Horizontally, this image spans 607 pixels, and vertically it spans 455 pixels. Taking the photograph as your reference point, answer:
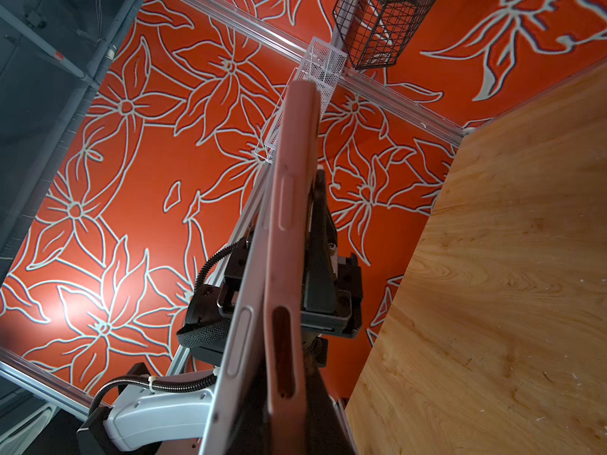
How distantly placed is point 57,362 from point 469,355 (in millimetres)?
931

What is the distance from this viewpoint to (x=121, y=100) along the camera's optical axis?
26.01 inches

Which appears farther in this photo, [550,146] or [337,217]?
[337,217]

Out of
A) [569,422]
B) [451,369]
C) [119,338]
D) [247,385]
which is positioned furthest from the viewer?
[119,338]

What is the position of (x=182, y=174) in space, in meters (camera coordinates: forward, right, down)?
(0.670, -0.329, -0.134)

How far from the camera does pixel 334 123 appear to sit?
709 millimetres

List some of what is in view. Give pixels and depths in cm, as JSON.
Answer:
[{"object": "pink phone case", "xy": [288, 236], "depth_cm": 7.3}]

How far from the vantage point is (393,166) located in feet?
2.359

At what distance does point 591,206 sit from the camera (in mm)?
320

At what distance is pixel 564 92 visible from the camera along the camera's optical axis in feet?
1.414

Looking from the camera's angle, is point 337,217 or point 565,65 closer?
point 565,65

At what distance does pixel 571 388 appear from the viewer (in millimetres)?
266

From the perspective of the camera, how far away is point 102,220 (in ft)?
2.136

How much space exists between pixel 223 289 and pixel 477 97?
0.677 metres

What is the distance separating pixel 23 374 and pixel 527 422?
1.008 m

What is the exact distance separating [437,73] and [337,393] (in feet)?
2.521

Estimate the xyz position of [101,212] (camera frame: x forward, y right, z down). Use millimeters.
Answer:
(651, -542, -37)

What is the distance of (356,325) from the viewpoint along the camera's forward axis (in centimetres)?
17.2
